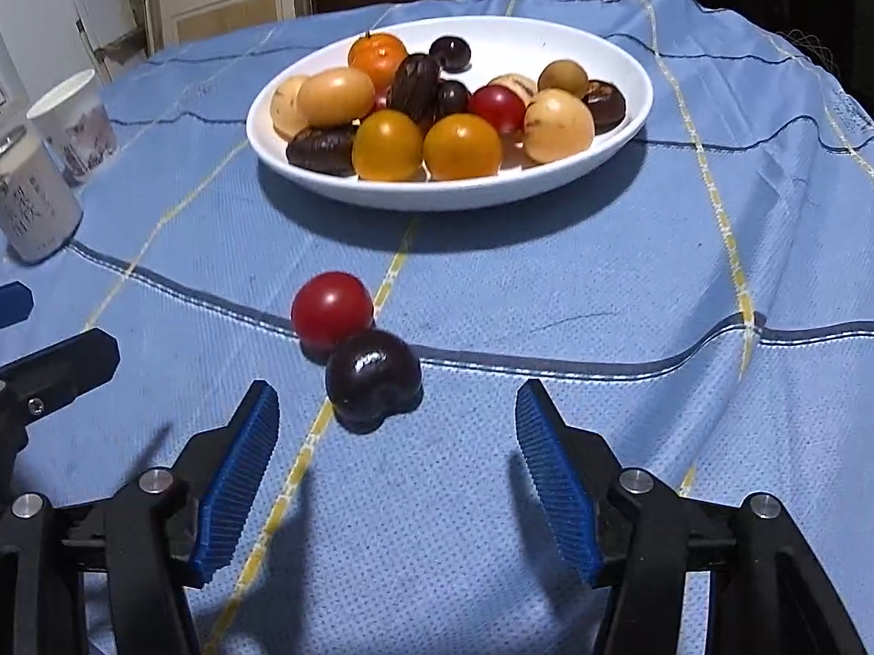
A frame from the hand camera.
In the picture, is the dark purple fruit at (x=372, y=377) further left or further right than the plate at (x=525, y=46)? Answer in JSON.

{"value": "left"}

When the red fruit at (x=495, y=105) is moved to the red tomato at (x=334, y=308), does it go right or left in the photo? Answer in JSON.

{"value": "left"}

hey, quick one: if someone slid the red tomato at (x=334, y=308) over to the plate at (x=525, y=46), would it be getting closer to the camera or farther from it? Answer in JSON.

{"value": "farther"}

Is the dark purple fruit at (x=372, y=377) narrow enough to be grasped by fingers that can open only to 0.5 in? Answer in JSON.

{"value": false}

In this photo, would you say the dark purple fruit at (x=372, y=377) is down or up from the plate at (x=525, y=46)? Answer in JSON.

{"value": "down"}

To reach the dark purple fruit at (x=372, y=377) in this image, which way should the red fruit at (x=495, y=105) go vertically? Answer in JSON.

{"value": "down"}

